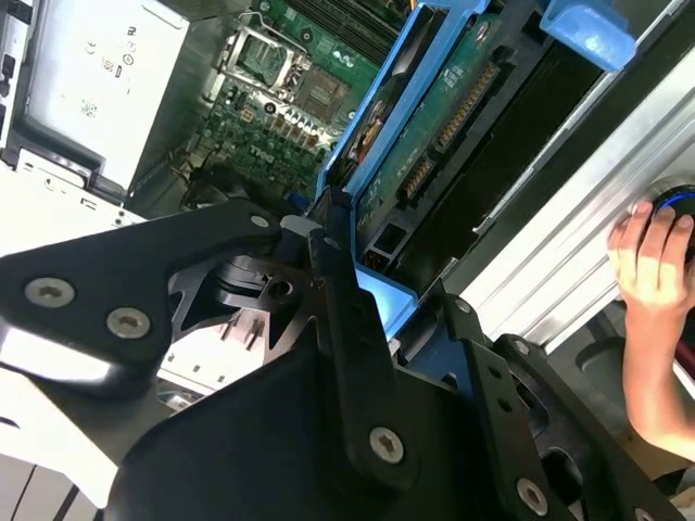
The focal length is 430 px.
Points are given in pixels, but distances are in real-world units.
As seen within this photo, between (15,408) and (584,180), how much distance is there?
0.53 m

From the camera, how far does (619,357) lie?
0.65 metres

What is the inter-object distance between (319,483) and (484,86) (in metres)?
0.10

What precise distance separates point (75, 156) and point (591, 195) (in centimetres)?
50.3

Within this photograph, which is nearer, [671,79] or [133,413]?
[133,413]

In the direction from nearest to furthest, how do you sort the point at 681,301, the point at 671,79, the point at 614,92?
the point at 614,92, the point at 671,79, the point at 681,301

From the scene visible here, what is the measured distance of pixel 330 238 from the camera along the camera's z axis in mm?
120

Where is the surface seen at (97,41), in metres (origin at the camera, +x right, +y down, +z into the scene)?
(-0.154, -0.135, 0.264)

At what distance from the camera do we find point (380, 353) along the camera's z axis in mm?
81

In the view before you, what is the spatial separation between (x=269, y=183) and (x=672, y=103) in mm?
419

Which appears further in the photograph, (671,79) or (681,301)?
(681,301)

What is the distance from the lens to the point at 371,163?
0.489 feet

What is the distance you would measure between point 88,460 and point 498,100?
111 millimetres

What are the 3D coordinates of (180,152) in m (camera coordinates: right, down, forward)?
(-0.158, -0.102, 0.412)

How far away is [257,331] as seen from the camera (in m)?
0.57

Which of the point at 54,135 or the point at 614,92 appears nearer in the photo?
the point at 614,92

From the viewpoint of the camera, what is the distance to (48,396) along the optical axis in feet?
0.20

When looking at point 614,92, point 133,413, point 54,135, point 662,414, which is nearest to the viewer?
point 133,413

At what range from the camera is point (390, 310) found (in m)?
0.13

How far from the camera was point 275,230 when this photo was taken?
0.11m

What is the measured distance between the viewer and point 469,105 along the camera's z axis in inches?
4.31

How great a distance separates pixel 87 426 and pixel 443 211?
0.10 m

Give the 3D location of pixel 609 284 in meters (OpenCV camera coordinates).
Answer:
(0.339, 0.034, 0.548)
